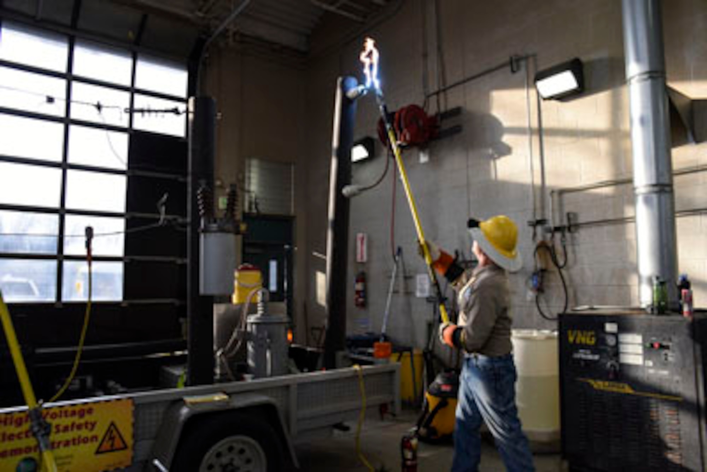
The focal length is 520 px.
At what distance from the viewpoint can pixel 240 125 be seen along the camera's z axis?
27.4 ft

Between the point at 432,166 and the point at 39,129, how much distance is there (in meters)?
4.45

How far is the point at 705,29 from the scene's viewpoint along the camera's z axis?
4.21 meters

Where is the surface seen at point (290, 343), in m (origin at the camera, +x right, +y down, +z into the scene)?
(-0.49, 0.83, 3.99)

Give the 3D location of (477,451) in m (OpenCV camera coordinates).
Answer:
(0.75, 1.30, 3.10)

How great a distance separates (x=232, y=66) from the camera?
327 inches

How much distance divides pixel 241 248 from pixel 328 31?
152 inches

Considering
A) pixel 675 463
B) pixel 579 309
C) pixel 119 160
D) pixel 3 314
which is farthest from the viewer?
pixel 119 160

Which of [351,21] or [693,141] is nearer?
[693,141]

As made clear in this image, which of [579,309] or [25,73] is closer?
[579,309]

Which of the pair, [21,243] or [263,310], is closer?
[263,310]

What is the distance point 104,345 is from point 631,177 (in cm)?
493

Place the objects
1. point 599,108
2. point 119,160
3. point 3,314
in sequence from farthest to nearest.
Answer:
point 119,160
point 599,108
point 3,314

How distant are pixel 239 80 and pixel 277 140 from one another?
3.73ft

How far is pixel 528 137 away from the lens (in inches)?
215

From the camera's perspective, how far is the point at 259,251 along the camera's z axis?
8.41 m

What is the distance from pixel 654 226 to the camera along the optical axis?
3635mm

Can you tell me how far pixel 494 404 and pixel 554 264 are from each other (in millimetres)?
2566

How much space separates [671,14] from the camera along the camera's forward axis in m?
4.43

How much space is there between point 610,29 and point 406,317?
3928mm

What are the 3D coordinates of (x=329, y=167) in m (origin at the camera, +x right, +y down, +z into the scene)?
(-0.40, -1.12, 8.48)

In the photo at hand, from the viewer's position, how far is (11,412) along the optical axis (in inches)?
91.0

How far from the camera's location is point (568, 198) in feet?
16.6
